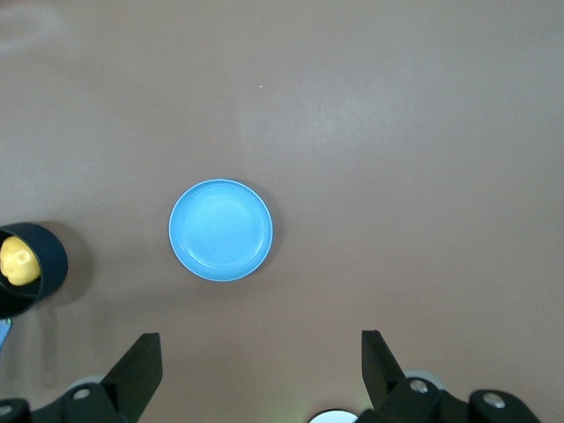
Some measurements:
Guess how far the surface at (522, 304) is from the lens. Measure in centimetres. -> 68.5 cm
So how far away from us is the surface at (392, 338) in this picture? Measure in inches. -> 27.3 in
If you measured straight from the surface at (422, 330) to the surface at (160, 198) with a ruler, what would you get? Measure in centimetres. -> 58.7 cm
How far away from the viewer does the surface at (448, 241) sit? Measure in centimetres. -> 67.0 cm
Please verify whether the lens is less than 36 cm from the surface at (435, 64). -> nope
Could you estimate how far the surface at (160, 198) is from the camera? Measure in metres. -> 0.661 m
